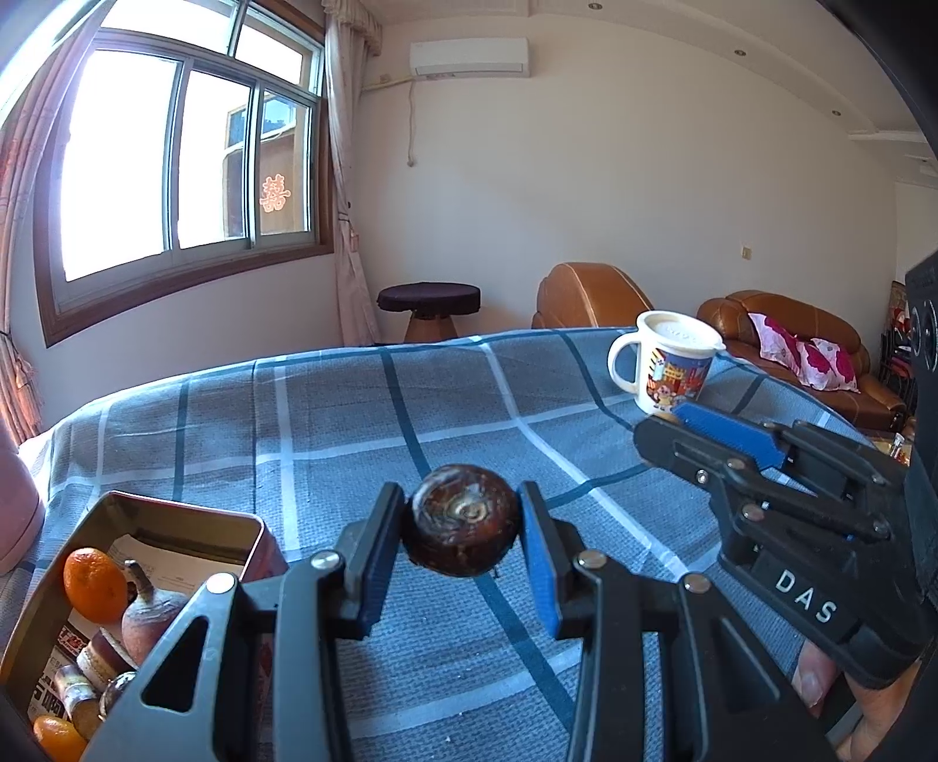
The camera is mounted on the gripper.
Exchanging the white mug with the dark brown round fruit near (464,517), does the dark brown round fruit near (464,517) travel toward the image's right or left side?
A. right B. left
A.

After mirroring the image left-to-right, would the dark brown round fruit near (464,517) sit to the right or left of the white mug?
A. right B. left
A.

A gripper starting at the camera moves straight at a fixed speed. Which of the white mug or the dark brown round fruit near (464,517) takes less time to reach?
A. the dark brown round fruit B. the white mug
A.

